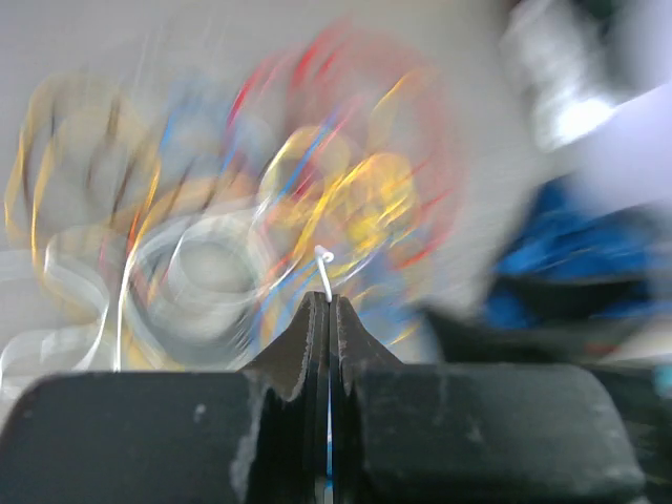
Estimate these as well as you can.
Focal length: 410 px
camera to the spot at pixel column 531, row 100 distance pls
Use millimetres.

Looking through the camera, the spot at pixel column 531, row 100 is about 577 millimetres away.

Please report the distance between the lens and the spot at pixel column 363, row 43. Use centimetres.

The range from the camera to the spot at pixel column 363, row 43 is 45.0 centimetres.

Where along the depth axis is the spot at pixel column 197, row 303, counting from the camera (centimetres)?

The range from the camera to the spot at pixel column 197, row 303 is 35.6 centimetres.

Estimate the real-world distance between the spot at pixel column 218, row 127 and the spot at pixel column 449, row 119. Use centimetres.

Going straight from the spot at pixel column 218, row 127 to the spot at pixel column 449, row 119 covers 28.3 centimetres.

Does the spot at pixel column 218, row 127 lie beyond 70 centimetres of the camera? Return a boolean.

false

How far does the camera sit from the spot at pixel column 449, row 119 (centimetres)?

The spot at pixel column 449, row 119 sits 50.3 centimetres from the camera.

